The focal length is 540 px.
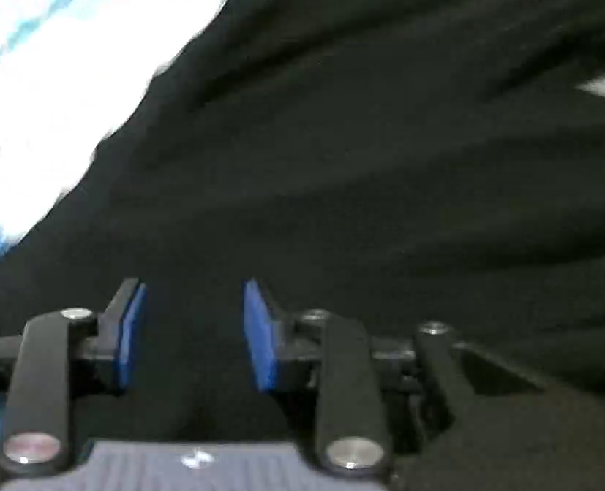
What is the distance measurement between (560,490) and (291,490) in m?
0.031

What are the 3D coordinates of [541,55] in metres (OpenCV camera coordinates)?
(0.162, -0.115, 0.318)

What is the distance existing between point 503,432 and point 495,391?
0.059 feet

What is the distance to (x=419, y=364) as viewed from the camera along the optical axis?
0.290 feet

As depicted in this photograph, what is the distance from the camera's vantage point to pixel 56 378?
0.071 meters

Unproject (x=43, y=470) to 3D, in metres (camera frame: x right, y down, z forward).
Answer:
(-0.028, 0.027, 0.053)

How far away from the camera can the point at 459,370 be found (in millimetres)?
82

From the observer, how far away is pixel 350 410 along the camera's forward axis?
7.1 cm

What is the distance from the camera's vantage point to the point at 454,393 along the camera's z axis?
7.5 cm

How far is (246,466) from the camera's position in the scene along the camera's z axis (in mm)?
59

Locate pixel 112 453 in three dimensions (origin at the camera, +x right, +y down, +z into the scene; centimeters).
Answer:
(-2.1, 2.5, 5.8)

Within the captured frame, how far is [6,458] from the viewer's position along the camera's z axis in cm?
5.3

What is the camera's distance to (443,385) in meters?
0.077

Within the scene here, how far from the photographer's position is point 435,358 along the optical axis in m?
0.086

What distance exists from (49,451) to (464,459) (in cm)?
4.8
